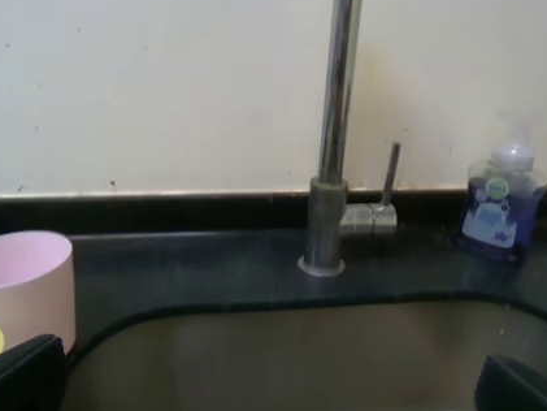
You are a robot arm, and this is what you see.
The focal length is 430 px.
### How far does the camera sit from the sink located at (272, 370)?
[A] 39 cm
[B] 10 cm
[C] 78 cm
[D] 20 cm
A

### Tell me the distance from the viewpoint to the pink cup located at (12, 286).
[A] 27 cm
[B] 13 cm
A

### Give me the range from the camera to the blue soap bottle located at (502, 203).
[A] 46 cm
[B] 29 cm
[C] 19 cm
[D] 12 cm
A

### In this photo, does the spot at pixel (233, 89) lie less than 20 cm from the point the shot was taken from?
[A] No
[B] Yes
A

